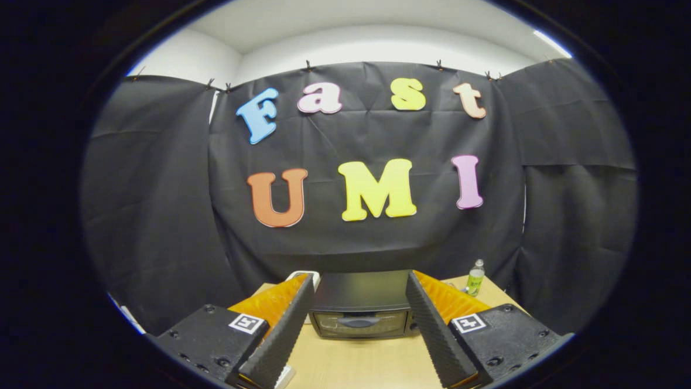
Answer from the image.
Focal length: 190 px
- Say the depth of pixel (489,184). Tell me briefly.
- Roughly 821 millimeters.
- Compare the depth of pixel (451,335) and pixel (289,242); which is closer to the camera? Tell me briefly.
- Pixel (451,335), it seems.
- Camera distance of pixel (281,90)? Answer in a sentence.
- It's 954 millimeters away.
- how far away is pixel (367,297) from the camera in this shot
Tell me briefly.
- Roughly 445 millimeters.
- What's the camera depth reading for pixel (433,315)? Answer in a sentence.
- Its depth is about 73 millimeters.
